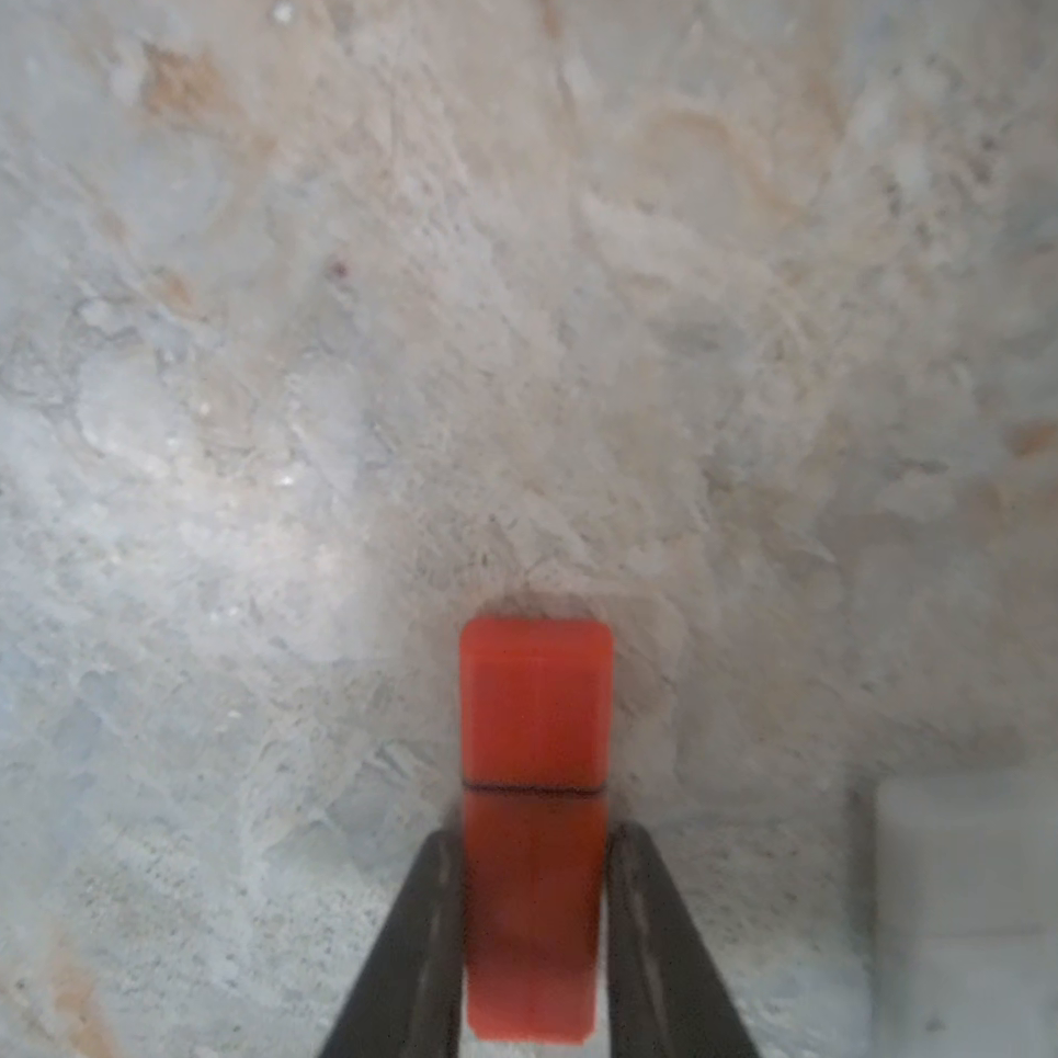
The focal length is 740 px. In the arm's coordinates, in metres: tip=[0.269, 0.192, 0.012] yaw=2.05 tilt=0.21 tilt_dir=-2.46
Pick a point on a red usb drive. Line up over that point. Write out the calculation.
Red usb drive: at (534, 905)
Spot straight below the gripper: (539, 860)
Offset right in the picture ~ 0.000 m
Offset up in the picture ~ 0.002 m
Picture right, in the arm's axes = (cos(yaw), sin(yaw)) = (cos(2.05), sin(2.05)) = (-0.461, 0.887)
Picture up, in the arm's axes = (-sin(yaw), cos(yaw)) = (-0.887, -0.461)
Move = offset right * picture right + offset up * picture up = 0.000 * (-0.461, 0.887) + 0.002 * (-0.887, -0.461) = (-0.002, -0.001) m
Target = tip + move = (0.269, 0.192) + (-0.002, -0.001) = (0.267, 0.191) m
Distance to move = sqrt((-0.002)**2 + (-0.001)**2) = 0.002 m
Lined up already (within 0.02 m)? 0.002 < 0.02, so yes
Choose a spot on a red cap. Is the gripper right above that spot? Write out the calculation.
Red cap: at (534, 698)
Spot straight below the gripper: (539, 860)
Offset right in the picture ~ 0.000 m
Offset up in the picture ~ 0.026 m
Picture right, in the arm's axes = (cos(yaw), sin(yaw)) = (cos(2.05), sin(2.05)) = (-0.461, 0.887)
Picture up, in the arm's axes = (-sin(yaw), cos(yaw)) = (-0.887, -0.461)
Move = offset right * picture right + offset up * picture up = 0.000 * (-0.461, 0.887) + 0.026 * (-0.887, -0.461) = (-0.023, -0.012) m
Target = tip + move = (0.269, 0.192) + (-0.023, -0.012) = (0.246, 0.180) m
Distance to move = sqrt((-0.023)**2 + (-0.012)**2) = 0.026 m
Lined up (within 0.02 m)? 0.026 >= 0.02, so no
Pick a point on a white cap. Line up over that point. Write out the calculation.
White cap: at (970, 890)
Spot straight below the gripper: (539, 860)
Offset right in the picture ~ 0.056 m
Offset up in the picture ~ -0.003 m
Picture right, in the arm's axes = (cos(yaw), sin(yaw)) = (cos(2.05), sin(2.05)) = (-0.461, 0.887)
Picture up, in the arm's axes = (-sin(yaw), cos(yaw)) = (-0.887, -0.461)
Move = offset right * picture right + offset up * picture up = 0.056 * (-0.461, 0.887) + (-0.003) * (-0.887, -0.461) = (-0.023, 0.051) m
Target = tip + move = (0.269, 0.192) + (-0.023, 0.051) = (0.246, 0.243) m
Distance to move = sqrt((-0.023)**2 + 0.051**2) = 0.056 m
Lined up already (within 0.02 m)? 0.056 >= 0.02, so no
